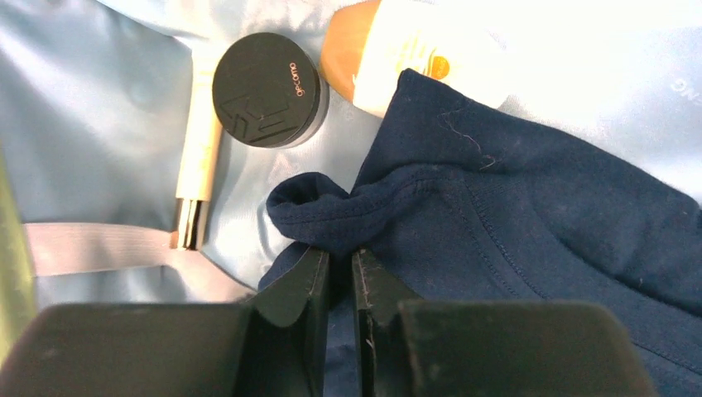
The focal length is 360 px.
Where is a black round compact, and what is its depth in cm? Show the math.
Location: (269, 86)
Edges: (234, 44), (299, 142)
Size in pixels = sqrt((299 - 234)^2 + (142 - 44)^2) = 118 px
Physical size: about 6.5 cm
Depth = focal length * physical size / size in pixels = 360 * 6.5 / 118 = 19.8 cm
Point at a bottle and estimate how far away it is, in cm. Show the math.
Location: (391, 36)
Edges: (320, 63), (501, 48)
Size in pixels = sqrt((501 - 320)^2 + (63 - 48)^2) = 182 px
Physical size: about 9.4 cm
Depth = focal length * physical size / size in pixels = 360 * 9.4 / 182 = 18.6 cm
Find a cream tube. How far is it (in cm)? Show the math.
Location: (203, 132)
Edges: (188, 249), (211, 47)
Size in pixels = sqrt((211 - 188)^2 + (249 - 47)^2) = 203 px
Physical size: about 12.3 cm
Depth = focal length * physical size / size in pixels = 360 * 12.3 / 203 = 21.8 cm
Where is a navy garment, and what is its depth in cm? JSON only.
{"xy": [493, 208], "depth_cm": 16.3}
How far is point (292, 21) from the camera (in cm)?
19.7
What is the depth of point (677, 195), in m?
0.167
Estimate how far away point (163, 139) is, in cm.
20.8
